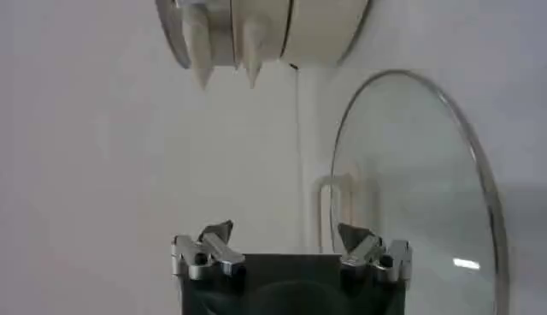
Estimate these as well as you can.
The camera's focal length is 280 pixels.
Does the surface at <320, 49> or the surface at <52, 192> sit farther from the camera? surface at <52, 192>
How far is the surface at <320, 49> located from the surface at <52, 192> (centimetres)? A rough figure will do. 64
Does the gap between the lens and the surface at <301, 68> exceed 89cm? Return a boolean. False
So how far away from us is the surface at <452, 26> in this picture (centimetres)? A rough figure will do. 19
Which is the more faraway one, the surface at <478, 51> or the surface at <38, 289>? surface at <38, 289>
